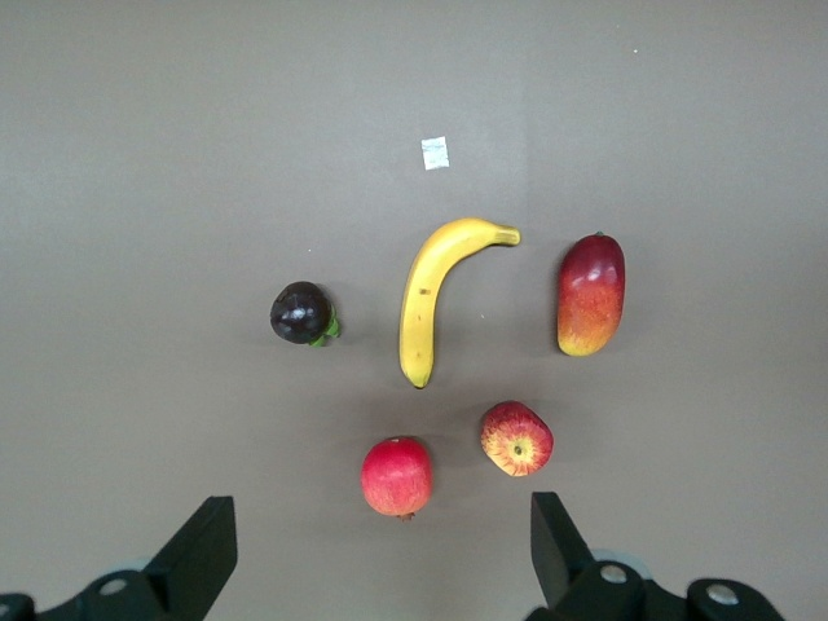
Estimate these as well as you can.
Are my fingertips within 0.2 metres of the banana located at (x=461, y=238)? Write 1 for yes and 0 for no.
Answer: 0
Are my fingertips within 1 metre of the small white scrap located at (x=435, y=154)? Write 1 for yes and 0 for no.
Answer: 1
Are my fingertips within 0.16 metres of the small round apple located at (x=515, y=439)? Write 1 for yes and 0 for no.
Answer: 0
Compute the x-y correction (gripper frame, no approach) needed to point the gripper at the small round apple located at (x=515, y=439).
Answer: 0.105 metres right; 0.086 metres down
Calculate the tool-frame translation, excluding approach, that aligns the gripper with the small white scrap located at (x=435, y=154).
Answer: 0.027 metres right; 0.194 metres up
